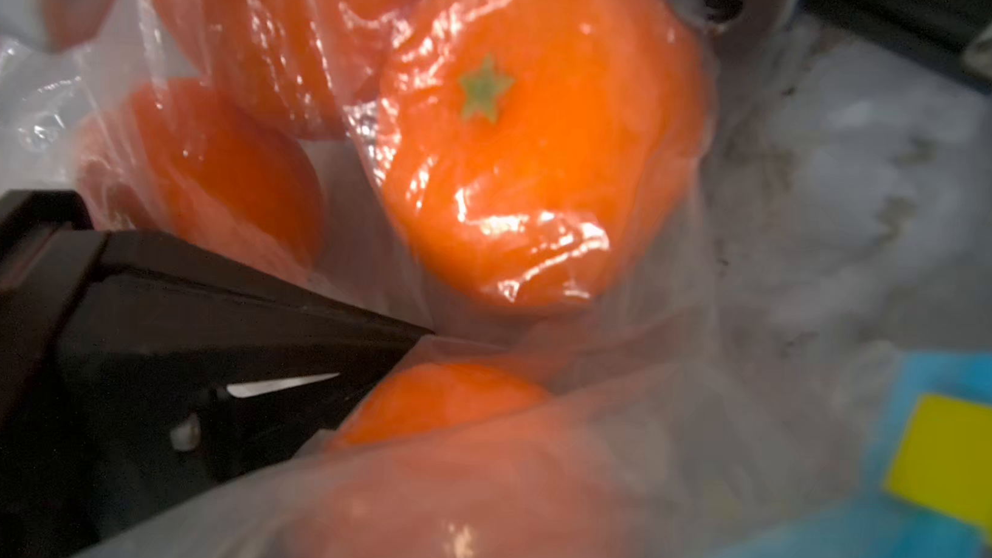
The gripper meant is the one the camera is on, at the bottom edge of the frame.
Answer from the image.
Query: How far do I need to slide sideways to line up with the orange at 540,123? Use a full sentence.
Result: The sideways correction needed to align the end effector with the orange at 540,123 is 1.2 centimeters right.
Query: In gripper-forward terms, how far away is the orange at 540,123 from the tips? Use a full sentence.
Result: The axial distance from the jaws to the orange at 540,123 is 1.0 centimeters.
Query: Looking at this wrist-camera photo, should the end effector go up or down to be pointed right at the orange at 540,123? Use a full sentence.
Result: To point straight at the orange at 540,123, the robot's hand shifts in its camera picture up.
